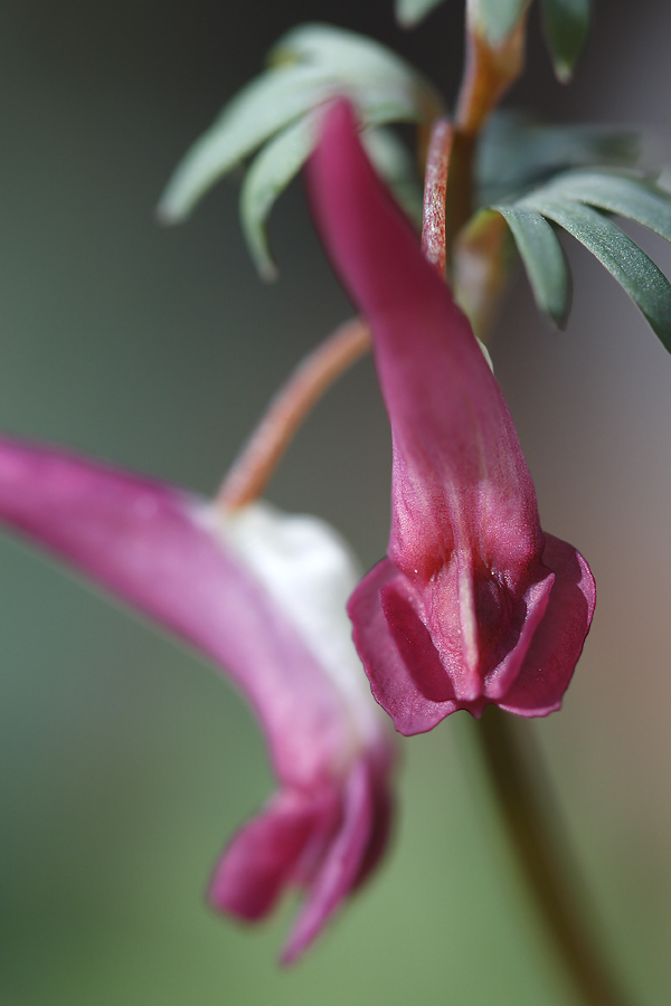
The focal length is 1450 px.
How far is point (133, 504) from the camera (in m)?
0.057
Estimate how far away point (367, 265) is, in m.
0.037
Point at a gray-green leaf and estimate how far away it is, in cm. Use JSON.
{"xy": [242, 133], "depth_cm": 5.2}
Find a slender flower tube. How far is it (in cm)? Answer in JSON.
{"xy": [444, 487], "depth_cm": 4.1}
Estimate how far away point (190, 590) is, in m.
0.058
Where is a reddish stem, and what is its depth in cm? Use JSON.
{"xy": [436, 193], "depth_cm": 4.2}
